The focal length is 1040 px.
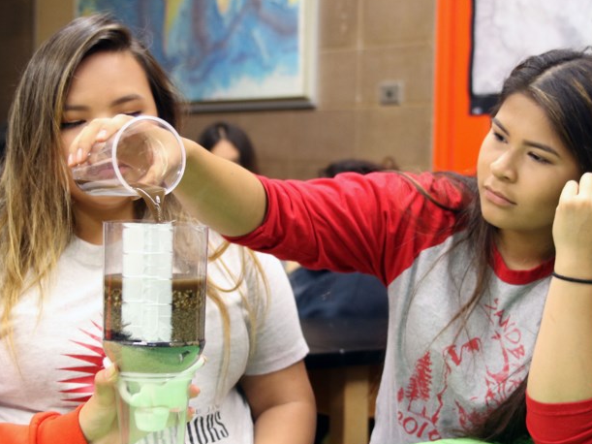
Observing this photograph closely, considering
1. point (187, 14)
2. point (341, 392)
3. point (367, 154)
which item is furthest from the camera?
point (187, 14)

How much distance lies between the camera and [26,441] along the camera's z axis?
1.17 m

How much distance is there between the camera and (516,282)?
5.10 feet

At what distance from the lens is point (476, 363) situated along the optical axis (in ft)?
5.10

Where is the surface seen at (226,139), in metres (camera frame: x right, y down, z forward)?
(-0.28, -0.34, 4.25)

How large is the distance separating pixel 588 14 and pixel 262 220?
2494 millimetres

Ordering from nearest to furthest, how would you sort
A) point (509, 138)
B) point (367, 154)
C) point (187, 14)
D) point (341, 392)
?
point (509, 138) < point (341, 392) < point (367, 154) < point (187, 14)

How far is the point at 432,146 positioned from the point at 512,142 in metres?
2.71

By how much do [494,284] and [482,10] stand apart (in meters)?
2.64

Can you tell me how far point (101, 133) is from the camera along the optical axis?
48.0 inches

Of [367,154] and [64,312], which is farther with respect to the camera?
[367,154]

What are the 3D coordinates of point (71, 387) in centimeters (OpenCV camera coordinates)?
(-32, 24, 151)

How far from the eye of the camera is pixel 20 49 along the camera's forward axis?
22.8 feet

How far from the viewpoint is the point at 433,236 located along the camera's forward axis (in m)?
1.65

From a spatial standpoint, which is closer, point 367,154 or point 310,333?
point 310,333

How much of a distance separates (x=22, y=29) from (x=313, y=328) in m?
4.89

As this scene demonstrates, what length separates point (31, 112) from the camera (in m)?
1.54

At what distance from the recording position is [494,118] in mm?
1543

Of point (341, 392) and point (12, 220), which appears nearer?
point (12, 220)

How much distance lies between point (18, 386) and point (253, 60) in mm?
3656

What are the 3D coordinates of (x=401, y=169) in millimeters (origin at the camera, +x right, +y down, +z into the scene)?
(436, -218, 4277)

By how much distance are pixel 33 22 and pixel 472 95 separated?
3.75 meters

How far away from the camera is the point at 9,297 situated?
59.4 inches
